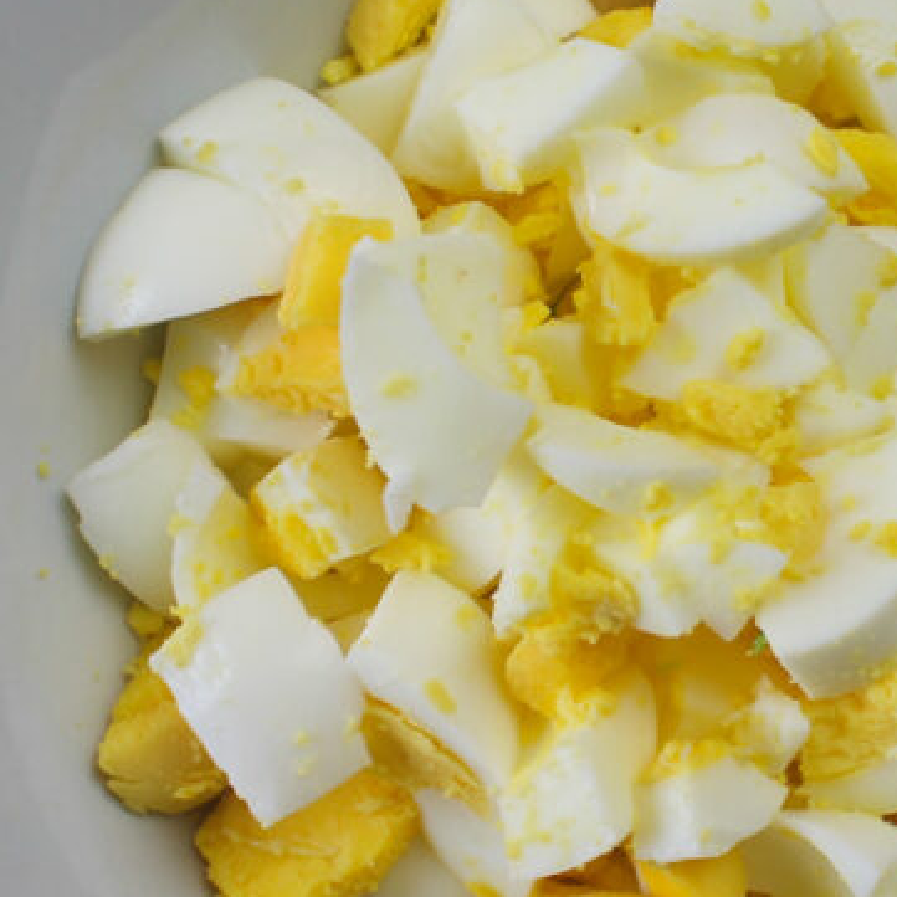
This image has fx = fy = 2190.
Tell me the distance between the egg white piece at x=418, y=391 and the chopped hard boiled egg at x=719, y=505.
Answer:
Straight line: 3.6 cm.
